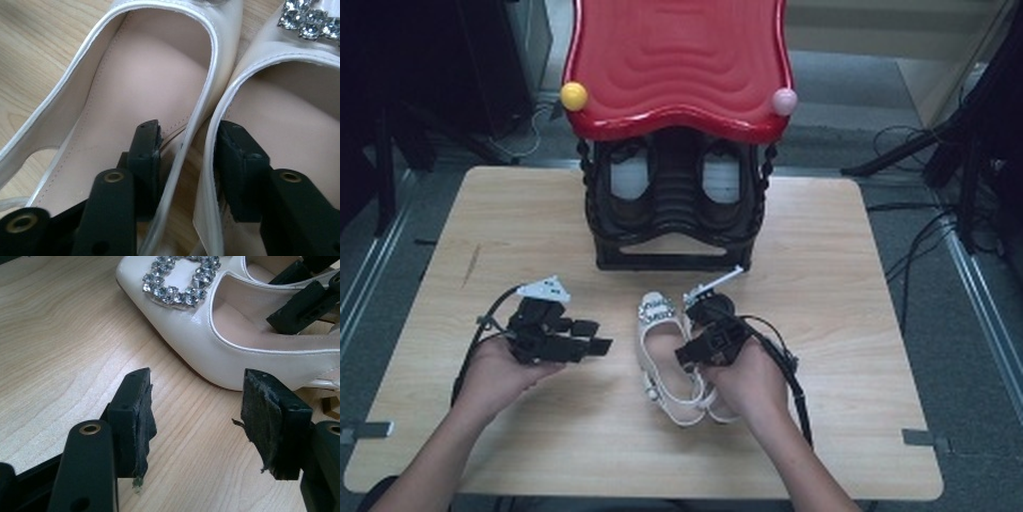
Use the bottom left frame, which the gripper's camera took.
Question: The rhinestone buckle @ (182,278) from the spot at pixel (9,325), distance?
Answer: 4.5 inches

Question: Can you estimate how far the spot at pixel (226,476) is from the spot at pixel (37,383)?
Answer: 5.0 inches

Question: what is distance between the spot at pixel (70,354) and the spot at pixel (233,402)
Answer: 4.6 inches

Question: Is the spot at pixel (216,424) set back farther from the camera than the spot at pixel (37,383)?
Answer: Yes

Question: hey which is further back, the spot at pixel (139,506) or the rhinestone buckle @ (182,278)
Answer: The rhinestone buckle @ (182,278)

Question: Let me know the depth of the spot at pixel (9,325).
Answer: 6.0 inches

